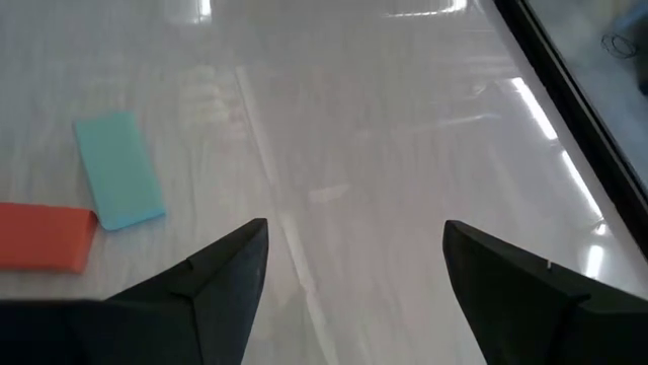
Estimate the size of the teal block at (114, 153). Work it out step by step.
Physical size ≈ 6.4 cm
Opposite edges: (104, 116), (134, 223)
Size in the image = √((134 − 104)² + (223 − 116)²) = 111 px
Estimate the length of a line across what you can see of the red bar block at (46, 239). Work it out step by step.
Physical size ≈ 2.9 cm
Opposite edges: (46, 268), (48, 207)
Size in the image = √((48 − 46)² + (268 − 207)²) = 61 px
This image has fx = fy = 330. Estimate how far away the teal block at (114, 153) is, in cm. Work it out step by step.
Depth = focal length × physical size ÷ size in the image = 330 × 6.4 ÷ 111 = 19.0 cm
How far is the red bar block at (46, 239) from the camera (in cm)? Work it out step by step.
Depth = focal length × physical size ÷ size in the image = 330 × 2.9 ÷ 61 = 15.7 cm
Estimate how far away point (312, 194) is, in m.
0.22
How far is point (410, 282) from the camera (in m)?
0.22
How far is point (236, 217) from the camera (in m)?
0.20
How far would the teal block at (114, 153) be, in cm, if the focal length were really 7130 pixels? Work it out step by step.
Depth = focal length × physical size ÷ size in the image = 7130 × 6.4 ÷ 111 = 411.1 cm
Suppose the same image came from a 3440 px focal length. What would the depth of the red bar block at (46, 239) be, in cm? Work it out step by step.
Depth = focal length × physical size ÷ size in the image = 3440 × 2.9 ÷ 61 = 163.5 cm
